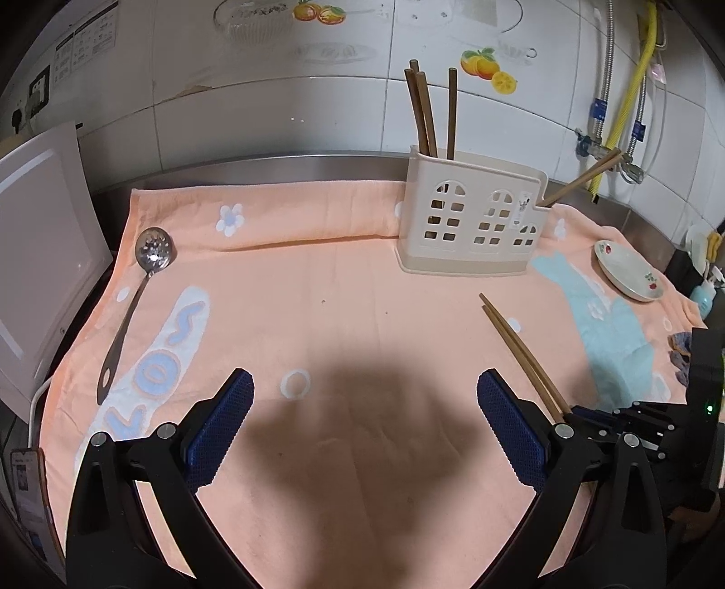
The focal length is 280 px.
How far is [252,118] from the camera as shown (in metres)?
0.295

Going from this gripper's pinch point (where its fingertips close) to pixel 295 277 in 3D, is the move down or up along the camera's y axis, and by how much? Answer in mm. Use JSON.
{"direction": "up", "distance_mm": 52}

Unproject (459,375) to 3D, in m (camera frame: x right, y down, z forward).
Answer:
(0.082, 0.073, 0.228)

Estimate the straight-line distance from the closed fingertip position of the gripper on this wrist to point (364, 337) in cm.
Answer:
12.6

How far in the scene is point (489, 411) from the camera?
0.096 meters

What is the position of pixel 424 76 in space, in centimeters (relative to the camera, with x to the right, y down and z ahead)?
(4.8, -17.6, 17.4)

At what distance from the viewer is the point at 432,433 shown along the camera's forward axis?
188 mm

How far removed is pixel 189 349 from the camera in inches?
8.90

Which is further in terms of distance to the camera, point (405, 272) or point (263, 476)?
point (405, 272)

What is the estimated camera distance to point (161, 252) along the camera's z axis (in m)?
0.308

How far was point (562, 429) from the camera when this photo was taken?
0.202 ft

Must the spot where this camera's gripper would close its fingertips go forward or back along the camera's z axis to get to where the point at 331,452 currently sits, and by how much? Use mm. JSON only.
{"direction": "forward", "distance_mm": 42}

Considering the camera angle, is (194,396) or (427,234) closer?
(194,396)

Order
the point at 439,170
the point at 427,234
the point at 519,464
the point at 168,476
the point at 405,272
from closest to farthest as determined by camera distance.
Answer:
the point at 168,476
the point at 519,464
the point at 439,170
the point at 427,234
the point at 405,272

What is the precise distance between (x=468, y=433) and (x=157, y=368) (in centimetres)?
27.9

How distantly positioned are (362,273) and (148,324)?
26.1 centimetres

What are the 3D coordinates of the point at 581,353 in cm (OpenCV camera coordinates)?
(25.3, 7.1, 24.9)

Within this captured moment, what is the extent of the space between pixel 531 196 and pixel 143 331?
1.520 feet

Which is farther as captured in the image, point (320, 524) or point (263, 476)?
point (263, 476)

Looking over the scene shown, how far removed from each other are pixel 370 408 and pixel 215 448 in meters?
0.147

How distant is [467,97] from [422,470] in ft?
1.440

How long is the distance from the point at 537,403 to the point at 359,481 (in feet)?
0.554

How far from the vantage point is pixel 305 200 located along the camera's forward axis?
0.343 metres

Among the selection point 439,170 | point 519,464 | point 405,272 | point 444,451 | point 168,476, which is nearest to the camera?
point 168,476

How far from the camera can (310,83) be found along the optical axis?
278 millimetres

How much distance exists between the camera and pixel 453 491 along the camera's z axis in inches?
5.96

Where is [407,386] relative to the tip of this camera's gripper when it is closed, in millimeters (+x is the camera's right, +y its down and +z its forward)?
(35, 42, 88)
